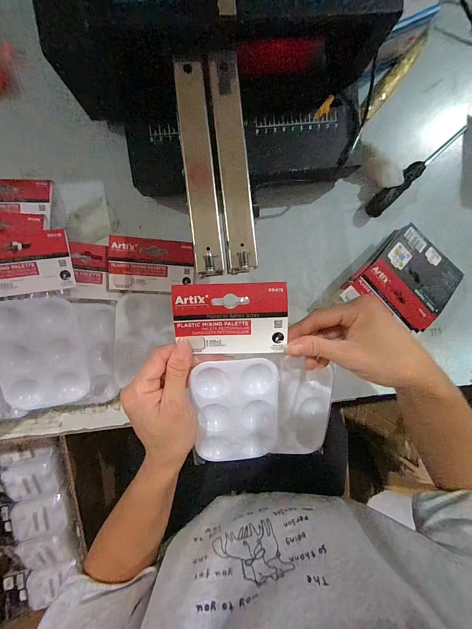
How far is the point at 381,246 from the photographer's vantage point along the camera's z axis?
0.350 meters

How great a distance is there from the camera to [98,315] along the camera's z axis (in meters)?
0.309

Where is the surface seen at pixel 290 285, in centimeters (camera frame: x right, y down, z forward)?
(7.4, -4.0, 35.3)

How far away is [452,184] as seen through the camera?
1.166 feet

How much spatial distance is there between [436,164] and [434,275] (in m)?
0.150

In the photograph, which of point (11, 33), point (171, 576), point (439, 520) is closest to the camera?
point (171, 576)

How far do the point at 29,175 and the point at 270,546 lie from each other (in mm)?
478

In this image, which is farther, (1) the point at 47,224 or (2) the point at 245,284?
(1) the point at 47,224

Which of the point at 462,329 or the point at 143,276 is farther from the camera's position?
the point at 462,329

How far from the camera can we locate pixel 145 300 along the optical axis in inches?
12.83

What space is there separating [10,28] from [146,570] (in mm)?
600

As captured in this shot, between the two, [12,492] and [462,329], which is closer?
[462,329]

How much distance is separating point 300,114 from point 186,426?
1.121ft

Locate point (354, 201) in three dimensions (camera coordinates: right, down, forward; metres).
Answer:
(0.158, -0.151, 0.345)

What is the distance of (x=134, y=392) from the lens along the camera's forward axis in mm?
209

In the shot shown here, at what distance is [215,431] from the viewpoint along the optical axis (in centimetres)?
26.4

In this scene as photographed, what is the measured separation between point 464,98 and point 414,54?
0.094m

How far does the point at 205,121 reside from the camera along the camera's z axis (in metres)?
0.224

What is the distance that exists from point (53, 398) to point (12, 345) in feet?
0.238

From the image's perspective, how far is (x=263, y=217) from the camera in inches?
13.24

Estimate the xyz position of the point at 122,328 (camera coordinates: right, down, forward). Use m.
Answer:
(-0.140, 0.018, 0.321)

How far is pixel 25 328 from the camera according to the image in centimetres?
28.1

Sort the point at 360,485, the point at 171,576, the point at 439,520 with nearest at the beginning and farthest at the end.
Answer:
the point at 171,576
the point at 439,520
the point at 360,485
